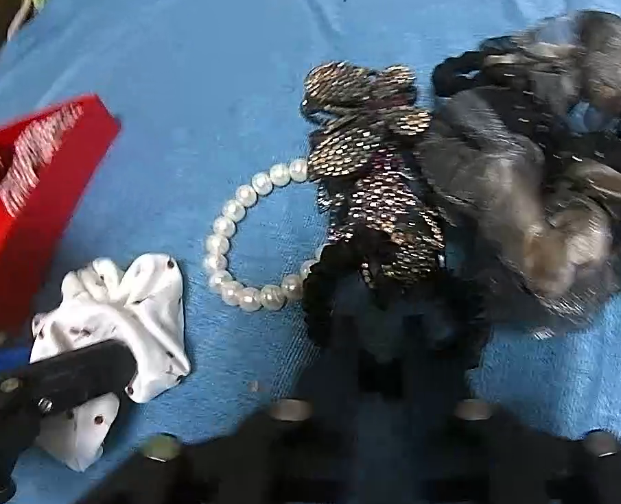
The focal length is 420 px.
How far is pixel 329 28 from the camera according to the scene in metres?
0.24

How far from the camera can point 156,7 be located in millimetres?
401

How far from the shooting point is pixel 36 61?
18.90 inches

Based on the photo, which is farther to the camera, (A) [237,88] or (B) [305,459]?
(A) [237,88]

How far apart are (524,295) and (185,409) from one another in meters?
0.12

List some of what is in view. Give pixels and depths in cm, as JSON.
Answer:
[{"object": "grey fluffy scrunchie", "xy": [573, 171], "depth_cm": 9.7}, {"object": "black sequined scrunchie", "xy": [381, 184], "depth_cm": 12.8}]

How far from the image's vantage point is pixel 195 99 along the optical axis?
251mm

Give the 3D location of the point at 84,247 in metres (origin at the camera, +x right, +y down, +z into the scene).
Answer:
(-0.131, 0.000, 0.217)

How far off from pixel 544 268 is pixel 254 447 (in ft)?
0.26

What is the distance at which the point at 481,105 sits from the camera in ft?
0.36

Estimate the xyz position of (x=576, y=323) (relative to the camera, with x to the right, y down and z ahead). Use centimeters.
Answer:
(6.9, 2.0, 9.4)

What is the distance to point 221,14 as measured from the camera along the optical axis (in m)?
0.32

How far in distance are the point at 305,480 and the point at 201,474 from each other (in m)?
0.02

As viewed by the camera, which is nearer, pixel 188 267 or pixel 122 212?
pixel 188 267

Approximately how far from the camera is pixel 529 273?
95 millimetres

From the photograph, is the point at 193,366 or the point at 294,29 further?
the point at 294,29

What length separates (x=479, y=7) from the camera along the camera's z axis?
205 mm

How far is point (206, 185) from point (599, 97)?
0.17 meters
